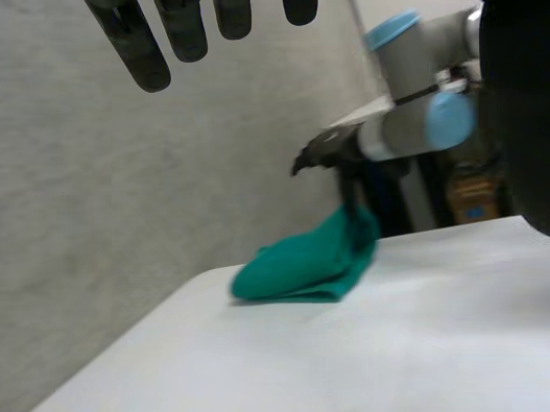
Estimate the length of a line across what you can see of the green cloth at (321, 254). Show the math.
Real span ≈ 22.4 cm
Endpoints: (267, 301), (372, 212)
Span in pixels = √((372 − 267)² + (301 − 212)²) = 138 px
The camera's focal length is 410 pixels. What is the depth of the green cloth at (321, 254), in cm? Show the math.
Distance = focal length × real span ÷ span in pixels = 410 × 22.4 ÷ 138 = 66.6 cm
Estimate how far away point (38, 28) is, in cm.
72.2
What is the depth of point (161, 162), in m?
0.910
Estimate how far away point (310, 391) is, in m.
0.415
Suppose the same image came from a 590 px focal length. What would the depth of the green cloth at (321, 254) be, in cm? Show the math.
Distance = focal length × real span ÷ span in pixels = 590 × 22.4 ÷ 138 = 95.8 cm
